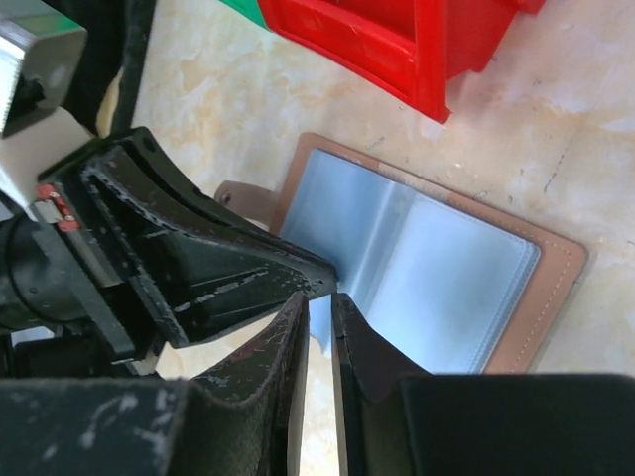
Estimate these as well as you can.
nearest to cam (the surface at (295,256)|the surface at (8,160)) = the surface at (8,160)
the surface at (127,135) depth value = 0.193 metres
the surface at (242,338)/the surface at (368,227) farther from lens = the surface at (242,338)
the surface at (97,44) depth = 0.382 metres
